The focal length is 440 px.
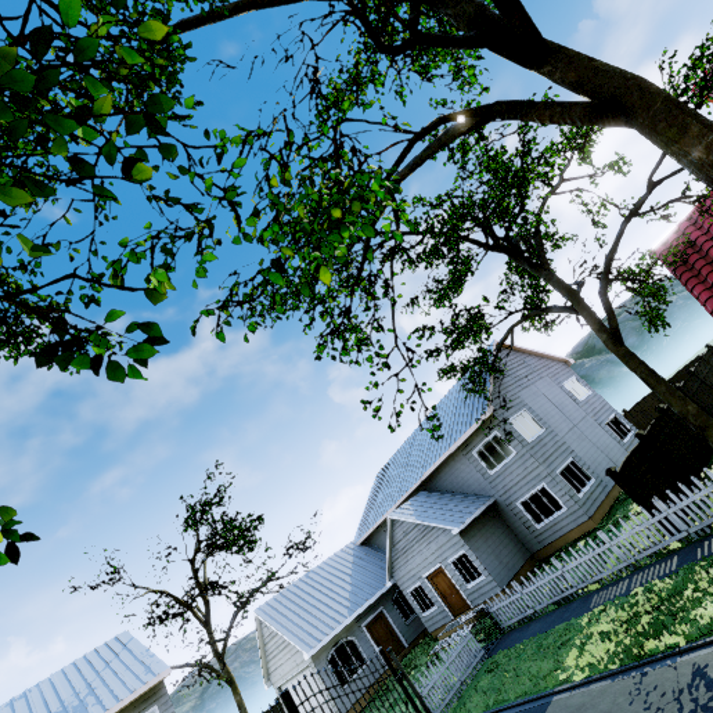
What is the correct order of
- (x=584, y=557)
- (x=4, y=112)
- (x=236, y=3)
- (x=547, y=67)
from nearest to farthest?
1. (x=4, y=112)
2. (x=547, y=67)
3. (x=236, y=3)
4. (x=584, y=557)

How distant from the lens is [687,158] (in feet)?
25.1

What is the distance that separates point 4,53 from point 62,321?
1.12 m

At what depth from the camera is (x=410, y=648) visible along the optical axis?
24698mm

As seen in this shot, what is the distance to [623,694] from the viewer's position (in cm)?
872

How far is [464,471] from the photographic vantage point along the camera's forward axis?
23.5 meters

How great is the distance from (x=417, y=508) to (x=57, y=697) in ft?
57.7

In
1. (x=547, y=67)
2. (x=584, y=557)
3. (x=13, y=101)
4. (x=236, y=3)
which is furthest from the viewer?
(x=584, y=557)

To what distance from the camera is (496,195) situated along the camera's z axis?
14089 mm

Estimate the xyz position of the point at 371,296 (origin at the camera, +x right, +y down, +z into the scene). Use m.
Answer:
(0.47, -1.93, 14.02)

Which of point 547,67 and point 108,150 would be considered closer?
point 108,150

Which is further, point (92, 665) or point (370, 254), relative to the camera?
point (92, 665)

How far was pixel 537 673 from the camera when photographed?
1205 cm

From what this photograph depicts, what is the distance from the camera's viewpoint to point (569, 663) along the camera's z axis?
11.1 m

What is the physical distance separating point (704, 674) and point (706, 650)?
684mm

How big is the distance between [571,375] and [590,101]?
21.9 metres

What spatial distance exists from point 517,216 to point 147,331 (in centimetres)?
1524

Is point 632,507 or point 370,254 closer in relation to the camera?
point 370,254

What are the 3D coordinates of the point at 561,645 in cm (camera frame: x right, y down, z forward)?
(542, 762, 1231)

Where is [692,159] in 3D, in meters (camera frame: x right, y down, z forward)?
(5.81, -3.41, 7.59)

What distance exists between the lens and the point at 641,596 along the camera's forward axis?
11189 mm

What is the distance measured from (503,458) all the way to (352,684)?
13.1 m

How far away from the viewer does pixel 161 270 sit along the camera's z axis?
4865mm
